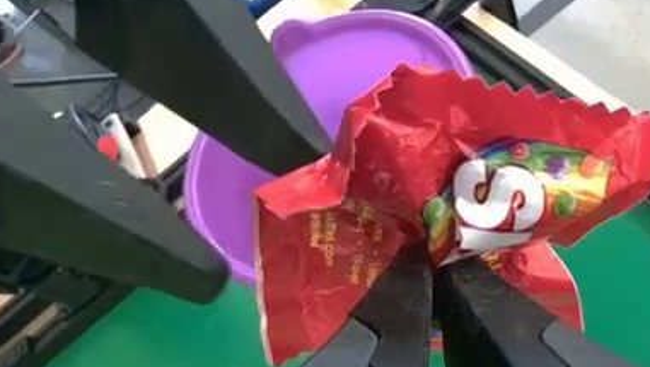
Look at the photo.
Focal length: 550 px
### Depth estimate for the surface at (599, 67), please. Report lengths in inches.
51.8

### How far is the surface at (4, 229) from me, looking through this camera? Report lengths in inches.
3.7

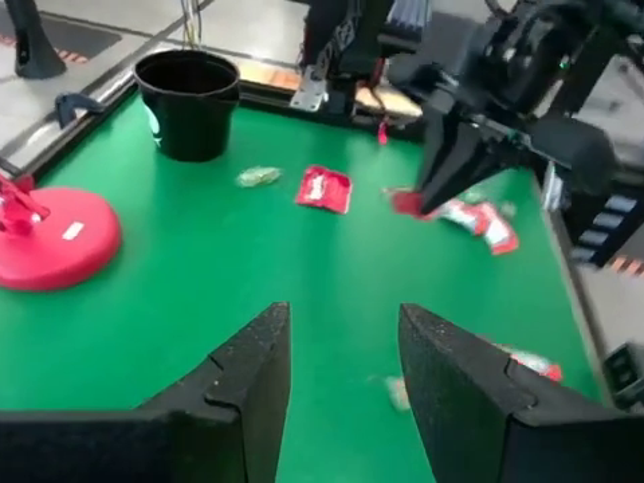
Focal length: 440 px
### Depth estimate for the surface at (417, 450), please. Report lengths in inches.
15.3

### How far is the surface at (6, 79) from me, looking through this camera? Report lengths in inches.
90.0

